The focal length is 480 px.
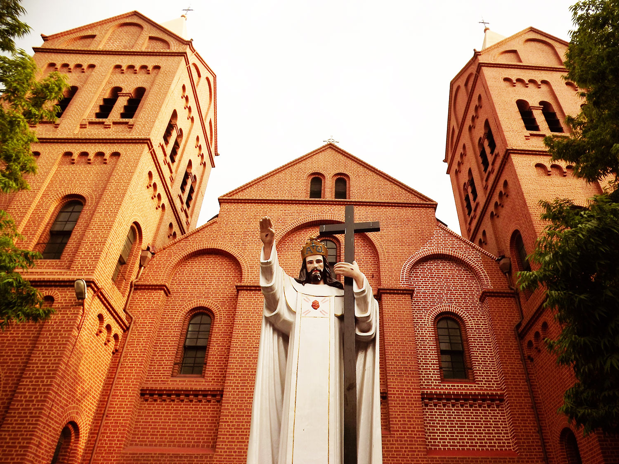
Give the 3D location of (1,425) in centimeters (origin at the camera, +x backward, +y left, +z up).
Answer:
(-941, 601, -377)

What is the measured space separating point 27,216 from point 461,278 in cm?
1231

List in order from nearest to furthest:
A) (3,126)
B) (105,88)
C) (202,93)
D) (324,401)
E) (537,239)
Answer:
1. (324,401)
2. (3,126)
3. (537,239)
4. (105,88)
5. (202,93)

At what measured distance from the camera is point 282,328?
20.0 feet

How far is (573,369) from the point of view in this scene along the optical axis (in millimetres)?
10250

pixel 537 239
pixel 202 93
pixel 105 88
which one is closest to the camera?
pixel 537 239

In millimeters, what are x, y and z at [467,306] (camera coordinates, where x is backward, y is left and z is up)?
(-13617, -4459, -2105)

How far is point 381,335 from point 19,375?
8.40 m

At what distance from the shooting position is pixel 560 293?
7.53m

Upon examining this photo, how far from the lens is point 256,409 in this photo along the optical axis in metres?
5.55

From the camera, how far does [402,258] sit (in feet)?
47.0

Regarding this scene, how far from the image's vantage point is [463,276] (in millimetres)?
14289

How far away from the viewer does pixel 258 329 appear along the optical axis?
1273cm

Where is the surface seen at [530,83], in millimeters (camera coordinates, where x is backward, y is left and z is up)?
(-19266, -8793, 5922)

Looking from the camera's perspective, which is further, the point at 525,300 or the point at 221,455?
the point at 525,300

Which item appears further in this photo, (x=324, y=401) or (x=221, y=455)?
(x=221, y=455)

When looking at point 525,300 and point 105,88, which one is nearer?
point 525,300

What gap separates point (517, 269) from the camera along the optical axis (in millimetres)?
14344

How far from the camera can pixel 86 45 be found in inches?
803

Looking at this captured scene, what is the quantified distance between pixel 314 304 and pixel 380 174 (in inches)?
456

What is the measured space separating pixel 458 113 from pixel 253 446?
21029 mm

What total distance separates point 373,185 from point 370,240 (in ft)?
8.93

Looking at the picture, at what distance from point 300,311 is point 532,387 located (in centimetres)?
866
